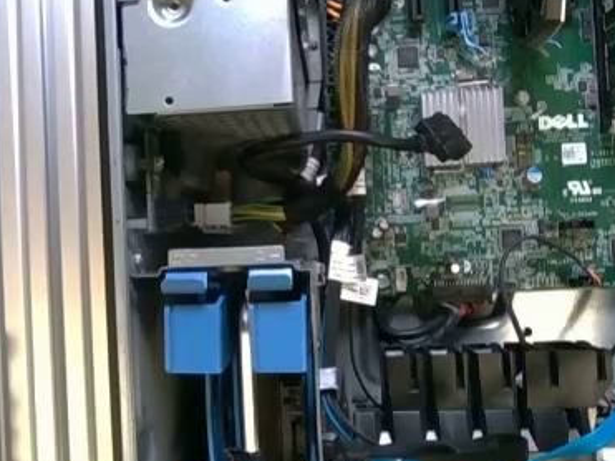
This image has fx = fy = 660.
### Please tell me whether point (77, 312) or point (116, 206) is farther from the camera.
point (77, 312)

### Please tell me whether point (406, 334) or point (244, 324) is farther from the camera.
point (406, 334)

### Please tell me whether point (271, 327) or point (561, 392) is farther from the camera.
point (561, 392)

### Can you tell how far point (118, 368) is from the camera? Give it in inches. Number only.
9.2

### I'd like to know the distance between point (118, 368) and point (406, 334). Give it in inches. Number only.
7.1

